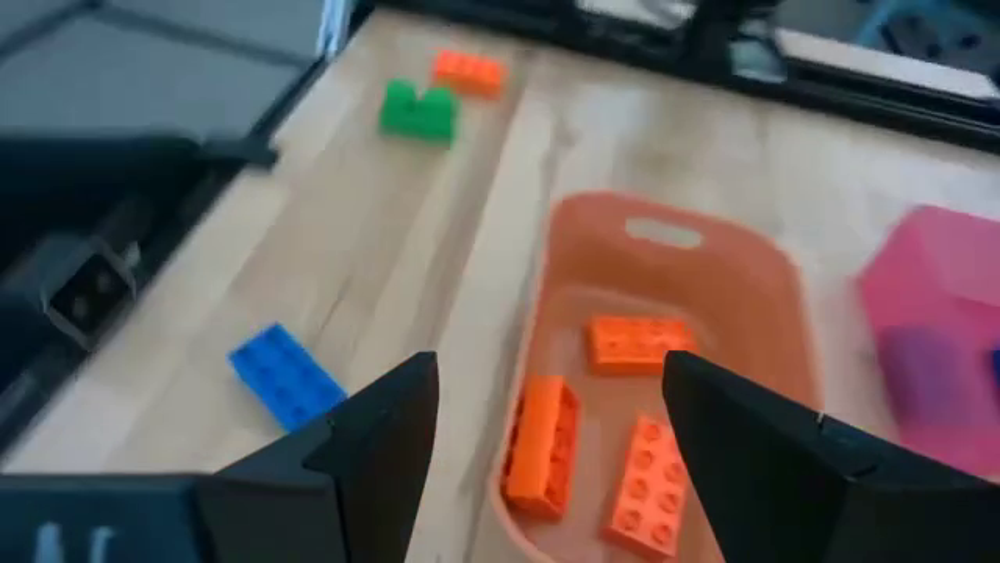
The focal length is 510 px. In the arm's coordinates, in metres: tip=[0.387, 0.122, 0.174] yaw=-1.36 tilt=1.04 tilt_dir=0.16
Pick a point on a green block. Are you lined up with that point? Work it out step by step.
Green block: pixel (414, 116)
Where the gripper would land if lowered vertically: (507, 509)
Error right in the picture ≈ -0.071 m
Error up in the picture ≈ 0.307 m
Picture right, in the arm's axes = (cos(yaw), sin(yaw)) = (cos(-1.36), sin(-1.36)) = (0.209, -0.978)
Picture up, in the arm's axes = (-sin(yaw), cos(yaw)) = (0.978, 0.209)
Move = error right × picture right + error up × picture up = -0.071 × (0.209, -0.978) + 0.307 × (0.978, 0.209) = (0.285, 0.134) m
New position = tip + move = (0.387, 0.122) + (0.285, 0.134) = (0.672, 0.256) m
Distance to move = √(0.285² + 0.134²) = 0.315 m
Lined up (within 0.02 m)? 0.315 ≥ 0.02, so no
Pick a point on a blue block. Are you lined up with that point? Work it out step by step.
Blue block: pixel (278, 369)
Where the gripper would land if lowered vertically: (507, 509)
Error right in the picture ≈ -0.118 m
Error up in the picture ≈ 0.078 m
Picture right, in the arm's axes = (cos(yaw), sin(yaw)) = (cos(-1.36), sin(-1.36)) = (0.209, -0.978)
Picture up, in the arm's axes = (-sin(yaw), cos(yaw)) = (0.978, 0.209)
Move = error right × picture right + error up × picture up = -0.118 × (0.209, -0.978) + 0.078 × (0.978, 0.209) = (0.052, 0.132) m
New position = tip + move = (0.387, 0.122) + (0.052, 0.132) = (0.439, 0.254) m
Distance to move = √(0.052² + 0.132²) = 0.142 m
Lined up (within 0.02 m)? 0.142 ≥ 0.02, so no
